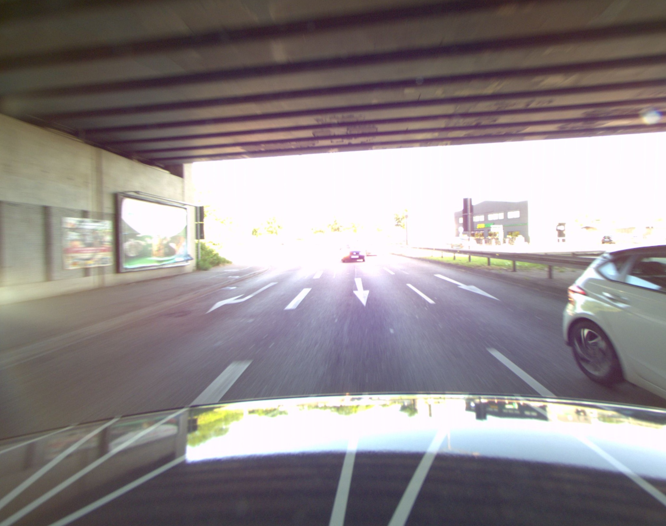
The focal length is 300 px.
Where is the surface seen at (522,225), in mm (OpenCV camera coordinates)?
(31512, -6196, 44992)

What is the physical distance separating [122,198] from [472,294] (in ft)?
38.9

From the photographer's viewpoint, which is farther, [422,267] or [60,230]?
[422,267]

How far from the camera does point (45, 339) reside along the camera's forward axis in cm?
571

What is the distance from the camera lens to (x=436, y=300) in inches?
296

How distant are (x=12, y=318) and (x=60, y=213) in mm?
3278

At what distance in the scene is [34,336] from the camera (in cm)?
587

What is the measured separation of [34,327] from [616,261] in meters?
9.50

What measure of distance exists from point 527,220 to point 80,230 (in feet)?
172

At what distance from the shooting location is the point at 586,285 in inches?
116

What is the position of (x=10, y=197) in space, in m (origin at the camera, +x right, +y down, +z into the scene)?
(-7.59, -1.60, 7.97)

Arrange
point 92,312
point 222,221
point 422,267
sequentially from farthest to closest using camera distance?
point 222,221 > point 422,267 > point 92,312

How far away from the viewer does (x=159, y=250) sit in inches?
506

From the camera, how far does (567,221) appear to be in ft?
147

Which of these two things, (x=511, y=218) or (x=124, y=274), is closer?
(x=124, y=274)

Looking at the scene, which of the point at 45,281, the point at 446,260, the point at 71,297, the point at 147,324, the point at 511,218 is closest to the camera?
the point at 147,324

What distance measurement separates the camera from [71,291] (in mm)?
9515

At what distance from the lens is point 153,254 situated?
12.5 metres

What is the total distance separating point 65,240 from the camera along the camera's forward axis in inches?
366

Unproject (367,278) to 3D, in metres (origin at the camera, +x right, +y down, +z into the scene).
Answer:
(1.57, 0.65, 12.38)

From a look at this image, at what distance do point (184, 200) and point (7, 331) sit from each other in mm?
9385

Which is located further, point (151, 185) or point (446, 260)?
point (446, 260)

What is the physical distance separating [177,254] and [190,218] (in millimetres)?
2116
